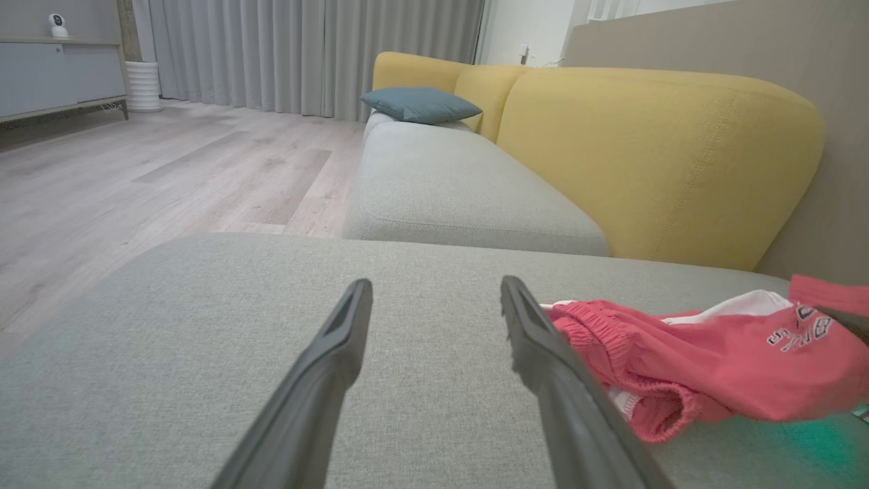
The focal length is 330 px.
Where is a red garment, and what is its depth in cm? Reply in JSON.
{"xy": [768, 364], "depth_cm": 22.4}
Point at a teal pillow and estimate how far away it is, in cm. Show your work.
Location: (415, 104)
Endpoints: (369, 105), (474, 105)
Size in pixels = 474 - 369 = 105 px
Physical size ≈ 54.7 cm
Distance = focal length * physical size / size in pixels = 330 * 54.7 / 105 = 171.9 cm
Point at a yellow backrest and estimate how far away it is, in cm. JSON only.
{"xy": [680, 151], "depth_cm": 60.8}
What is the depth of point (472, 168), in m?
0.88
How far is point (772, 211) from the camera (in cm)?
63.0
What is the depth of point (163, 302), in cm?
29.3
